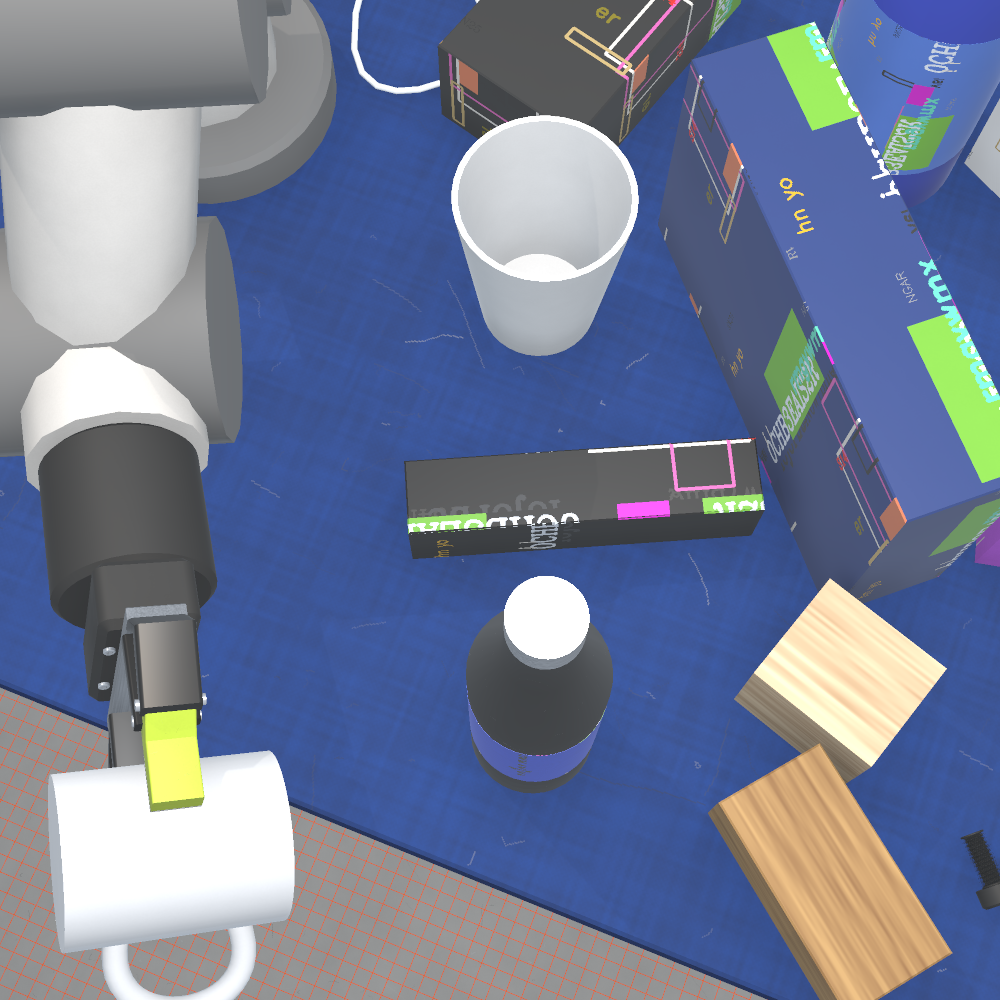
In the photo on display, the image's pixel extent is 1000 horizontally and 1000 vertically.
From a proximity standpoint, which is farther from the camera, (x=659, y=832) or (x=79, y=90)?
(x=659, y=832)

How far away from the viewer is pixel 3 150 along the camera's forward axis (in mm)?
626

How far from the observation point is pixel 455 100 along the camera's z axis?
2.770ft

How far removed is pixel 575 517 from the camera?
748 mm

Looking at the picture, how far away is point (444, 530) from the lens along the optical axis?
2.448 feet

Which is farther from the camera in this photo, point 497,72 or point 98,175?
point 497,72

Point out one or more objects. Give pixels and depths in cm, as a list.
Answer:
- box [829, 318]: 66.0 cm
- block [828, 881]: 69.9 cm

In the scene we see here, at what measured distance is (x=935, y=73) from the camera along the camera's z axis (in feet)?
2.38

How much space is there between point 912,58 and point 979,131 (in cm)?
16.5

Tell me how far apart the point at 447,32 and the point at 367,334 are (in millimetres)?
194

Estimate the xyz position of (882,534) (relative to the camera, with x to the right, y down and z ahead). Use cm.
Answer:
(16.4, 1.5, 66.2)

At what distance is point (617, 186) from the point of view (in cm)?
74.5

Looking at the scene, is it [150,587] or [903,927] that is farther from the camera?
[903,927]

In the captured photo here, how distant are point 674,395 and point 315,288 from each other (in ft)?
0.66

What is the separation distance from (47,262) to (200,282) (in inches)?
2.64

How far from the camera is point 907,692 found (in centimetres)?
70.4

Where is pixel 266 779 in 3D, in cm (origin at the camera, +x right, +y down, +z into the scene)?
(-9.1, 10.9, 60.4)

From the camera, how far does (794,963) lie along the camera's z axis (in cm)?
72.6
